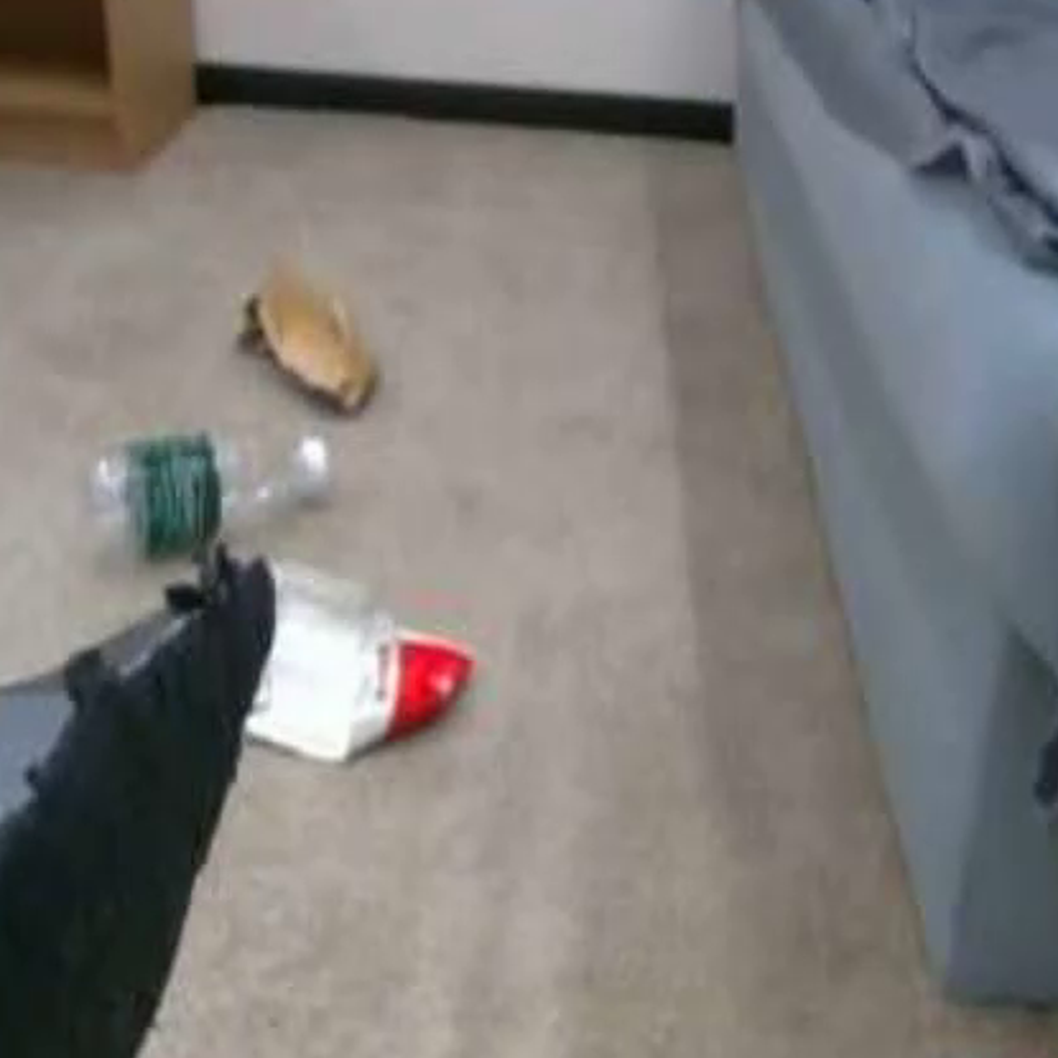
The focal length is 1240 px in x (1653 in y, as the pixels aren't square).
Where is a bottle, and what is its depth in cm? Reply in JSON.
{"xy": [166, 493], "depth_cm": 89.8}
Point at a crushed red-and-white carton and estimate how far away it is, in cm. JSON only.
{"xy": [353, 684], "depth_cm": 77.6}
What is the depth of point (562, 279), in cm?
144.7
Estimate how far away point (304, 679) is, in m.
0.777
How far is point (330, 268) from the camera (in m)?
1.410
